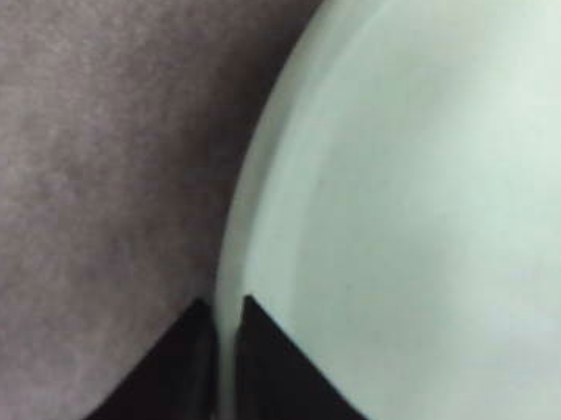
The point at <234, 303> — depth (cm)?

~12 centimetres

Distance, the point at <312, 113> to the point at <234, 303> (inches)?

~2 inches

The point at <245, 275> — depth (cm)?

~12 centimetres

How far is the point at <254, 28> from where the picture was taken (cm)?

~19 centimetres

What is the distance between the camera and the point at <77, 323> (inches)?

~7 inches

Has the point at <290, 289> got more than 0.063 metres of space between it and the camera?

yes

